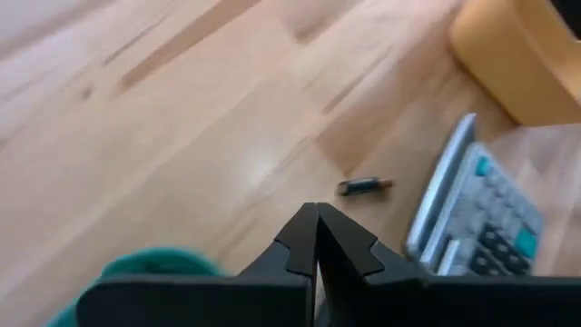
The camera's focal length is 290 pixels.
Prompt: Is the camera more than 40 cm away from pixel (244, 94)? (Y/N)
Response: N

